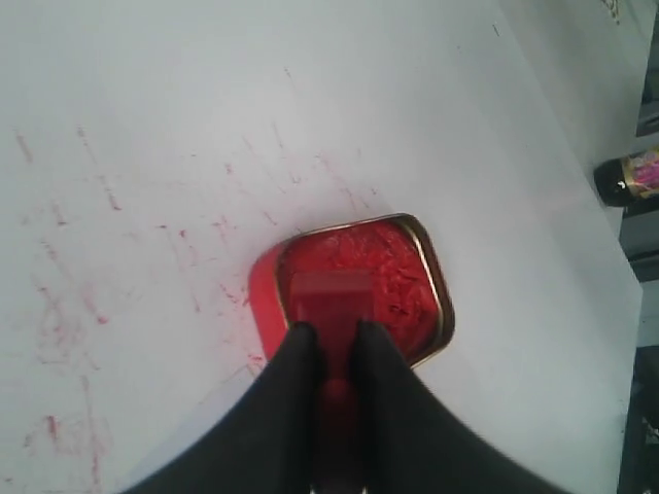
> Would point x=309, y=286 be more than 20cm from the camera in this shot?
no
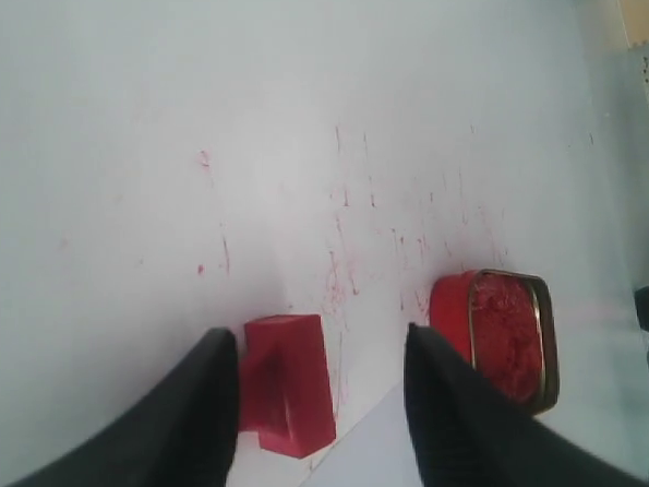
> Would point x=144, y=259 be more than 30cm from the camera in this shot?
no
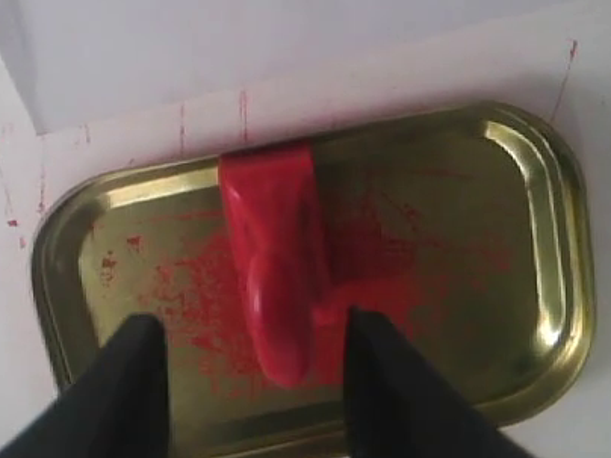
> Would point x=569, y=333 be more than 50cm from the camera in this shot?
no
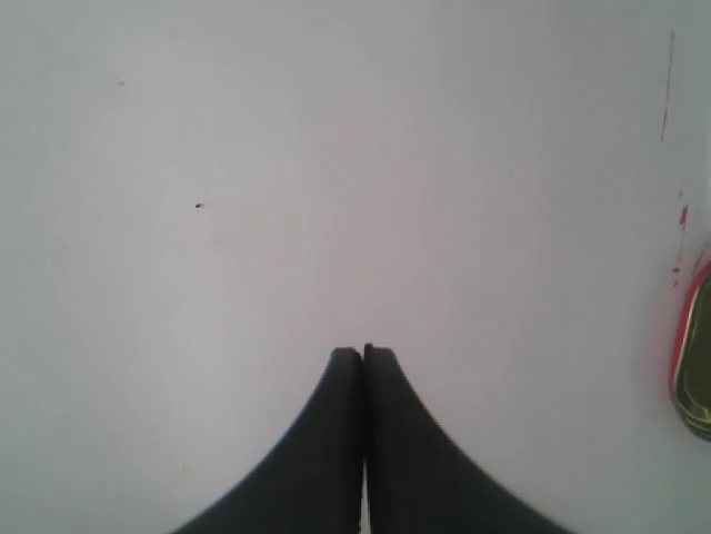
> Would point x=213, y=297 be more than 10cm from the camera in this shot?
yes
